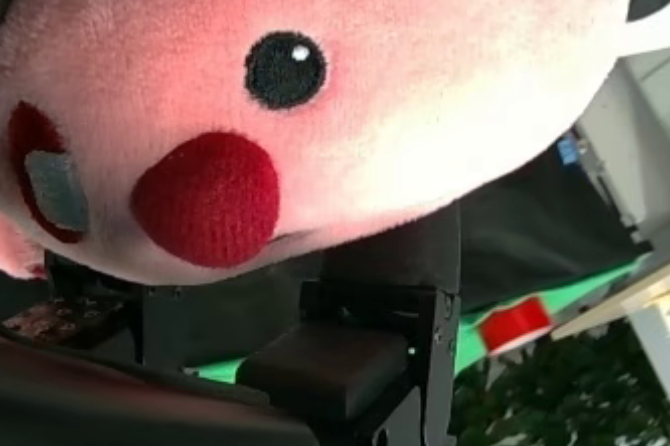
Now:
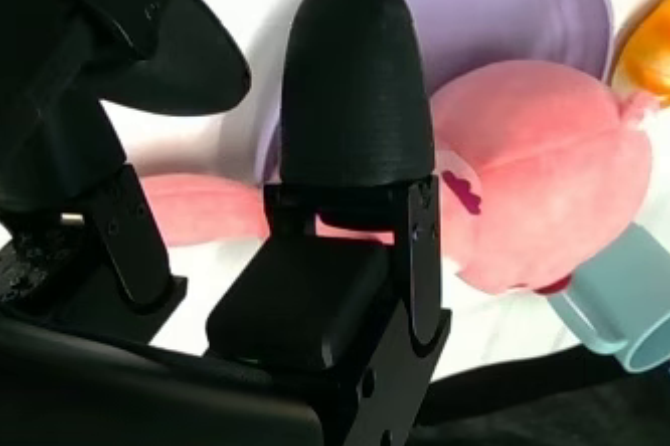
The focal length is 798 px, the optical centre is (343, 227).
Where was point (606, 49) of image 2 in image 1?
out of view
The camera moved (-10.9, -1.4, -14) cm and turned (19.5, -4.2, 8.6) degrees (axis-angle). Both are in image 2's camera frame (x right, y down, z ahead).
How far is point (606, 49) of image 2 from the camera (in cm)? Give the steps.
In image 1: out of view, so can't triangulate
Depth by eye ≈ 39.7 cm
